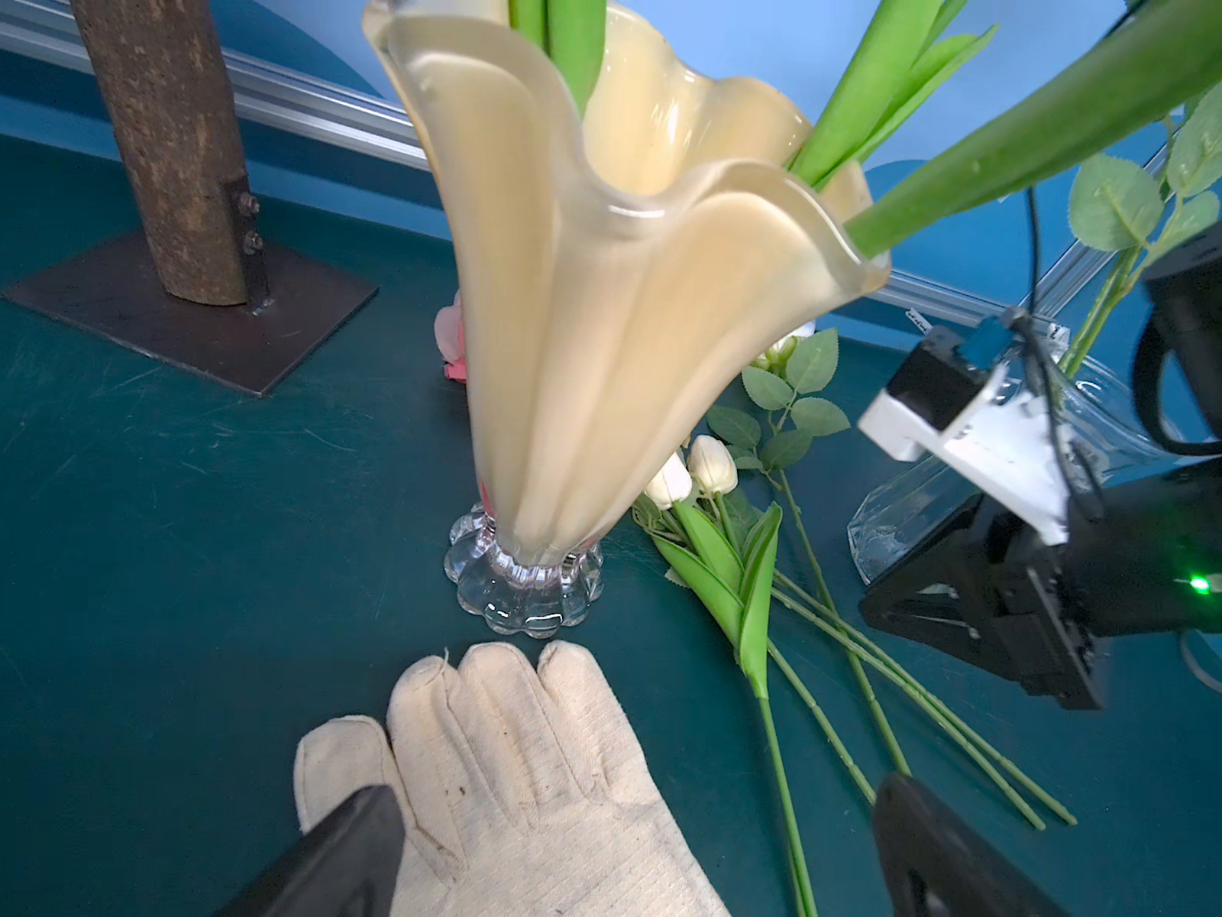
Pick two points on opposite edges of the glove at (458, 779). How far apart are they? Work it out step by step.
Real size ≈ 14.6 cm
Edges: (294, 779), (651, 779)
Size in pixels = 651 - 294 = 357 px
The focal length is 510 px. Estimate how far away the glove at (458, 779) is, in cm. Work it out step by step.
Depth = focal length × real size / size in pixels = 510 × 14.6 / 357 = 20.9 cm
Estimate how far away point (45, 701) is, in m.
0.190
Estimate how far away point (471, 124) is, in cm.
12.0
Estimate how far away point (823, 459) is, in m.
0.457
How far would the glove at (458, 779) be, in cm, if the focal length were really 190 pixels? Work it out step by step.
Depth = focal length × real size / size in pixels = 190 × 14.6 / 357 = 7.8 cm
